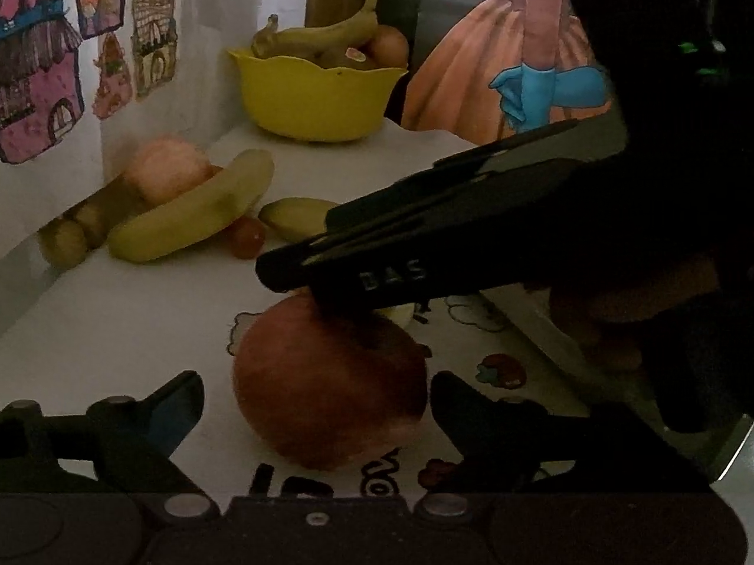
the cherry tomato @ [245, 236] distance from viewpoint = 28 cm
depth at the yellow bowl @ [294, 98] = 44 cm
